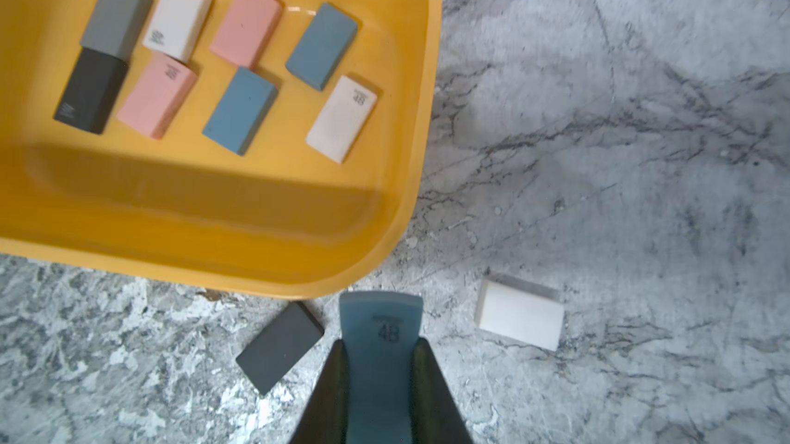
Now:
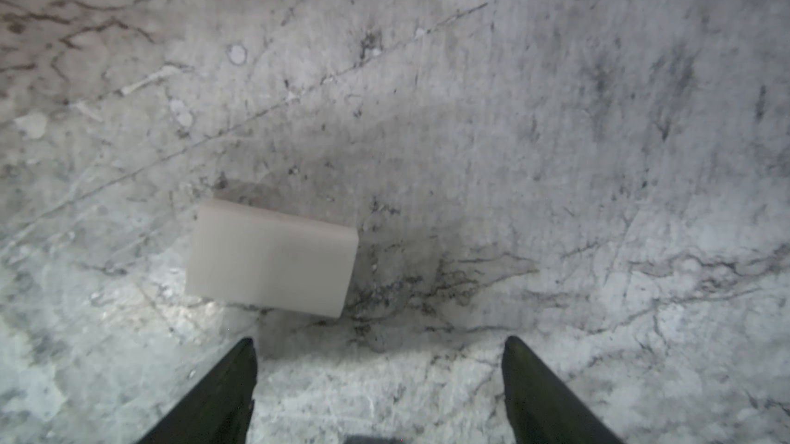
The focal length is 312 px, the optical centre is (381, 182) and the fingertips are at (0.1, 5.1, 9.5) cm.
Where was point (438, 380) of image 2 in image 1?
[613, 411]
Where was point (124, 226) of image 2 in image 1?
[443, 291]
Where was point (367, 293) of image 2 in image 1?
[563, 342]
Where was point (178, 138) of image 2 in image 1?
[470, 249]
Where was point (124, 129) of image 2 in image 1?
[447, 244]
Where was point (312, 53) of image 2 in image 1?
[530, 209]
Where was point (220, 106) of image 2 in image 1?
[489, 234]
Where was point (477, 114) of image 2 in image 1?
[618, 239]
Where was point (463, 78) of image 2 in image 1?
[608, 220]
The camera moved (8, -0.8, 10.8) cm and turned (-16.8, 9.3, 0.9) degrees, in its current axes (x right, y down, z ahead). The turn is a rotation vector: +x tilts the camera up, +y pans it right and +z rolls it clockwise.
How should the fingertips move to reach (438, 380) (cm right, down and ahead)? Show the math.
In image 1: (613, 411)
Lens distortion: small
Corrected for the turn = (613, 411) rotated by (16.8, -9.3, -0.9) degrees = (520, 277)
Disparity in y = 277 - 380 = -103 px
Pixels from centre = 277 - 182 = 95 px
Depth = (focal length × move down - pixels from centre × move ahead) / disparity = (312 × (-0.8) - 95 × 10.8) / (-103) = (-249.6 - 1026) / (-103) = -1275.6 / (-103) = 12.4 cm
Right of the camera ≈ 2.3 cm
Down from the camera ≈ 7.4 cm
From the fingertips = (right, down, depth) - fingertips = (2.3, 7.4, 12.4) - (0.1, 5.1, 9.5) = (2.2, 2.3, 2.9) cm
Would the fingertips close on that exact spot? no
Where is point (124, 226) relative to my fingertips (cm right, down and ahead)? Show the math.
In image 1: (443, 291)
Lens distortion: small
Corrected for the turn = (443, 291) rotated by (16.8, -9.3, -0.9) degrees = (390, 194)
Disparity in x = 390 - 124 = 266 px
Pixels from centre = 390 - 381 = 9 px
Depth = (focal length × move right - pixels from centre × move ahead) / disparity = (312 × 8 - 9 × 10.8) / 266 = (2496 - 97.2) / 266 = 2398.8 / 266 = 9.0 cm
Right of the camera = (x - centre x) × depth / focal length = (124 - 381) × 9.0 / 312 = -7.4 cm
Down from the camera = (y - centre y) × depth / focal length = (226 - 182) × 9.0 / 312 = 1.3 cm
From the fingertips = (right, down, depth) - fingertips = (-7.4, 1.3, 9.0) - (0.1, 5.1, 9.5) = (-7.5, -3.8, -0.5) cm
Would the fingertips close on that exact spot? no
